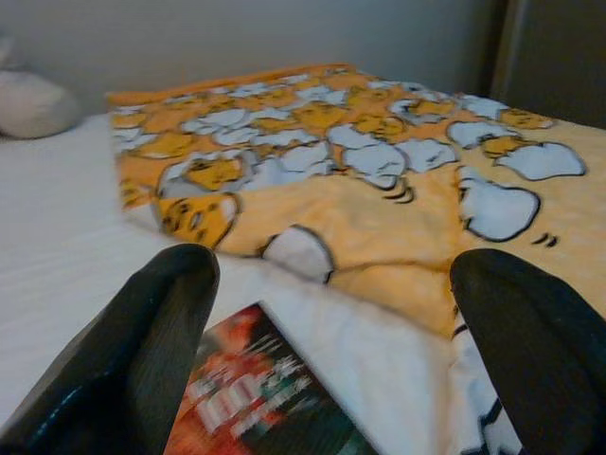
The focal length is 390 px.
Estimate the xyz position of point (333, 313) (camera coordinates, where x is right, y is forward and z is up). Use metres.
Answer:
(0.027, 0.367, -0.080)

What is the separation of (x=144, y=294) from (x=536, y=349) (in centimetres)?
7.3

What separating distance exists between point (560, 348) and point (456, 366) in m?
0.24

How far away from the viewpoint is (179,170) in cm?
64.7

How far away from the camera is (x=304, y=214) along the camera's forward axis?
42.9 centimetres

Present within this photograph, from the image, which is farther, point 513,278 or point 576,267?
point 576,267

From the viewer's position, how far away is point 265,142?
2.397ft

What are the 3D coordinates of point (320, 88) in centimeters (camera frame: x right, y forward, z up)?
(3.9, 102.6, 37.1)

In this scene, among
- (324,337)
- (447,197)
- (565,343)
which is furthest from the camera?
(447,197)

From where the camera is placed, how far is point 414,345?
12.82 inches

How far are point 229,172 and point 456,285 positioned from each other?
54.9cm

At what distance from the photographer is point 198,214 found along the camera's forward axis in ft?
1.59

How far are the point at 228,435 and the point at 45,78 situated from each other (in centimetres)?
108.7

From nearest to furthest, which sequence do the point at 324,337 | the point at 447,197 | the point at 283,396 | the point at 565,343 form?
the point at 565,343
the point at 283,396
the point at 324,337
the point at 447,197

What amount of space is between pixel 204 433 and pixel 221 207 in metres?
0.28

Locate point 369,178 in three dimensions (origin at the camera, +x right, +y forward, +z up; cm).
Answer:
(8.7, 52.4, 6.7)

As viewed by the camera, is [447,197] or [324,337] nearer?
[324,337]

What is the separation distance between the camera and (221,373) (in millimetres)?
301

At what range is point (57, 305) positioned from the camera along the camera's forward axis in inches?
16.28

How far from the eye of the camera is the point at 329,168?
0.61 metres

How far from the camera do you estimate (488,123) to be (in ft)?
2.35

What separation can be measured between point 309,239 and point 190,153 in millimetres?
415

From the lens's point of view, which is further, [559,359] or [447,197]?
[447,197]
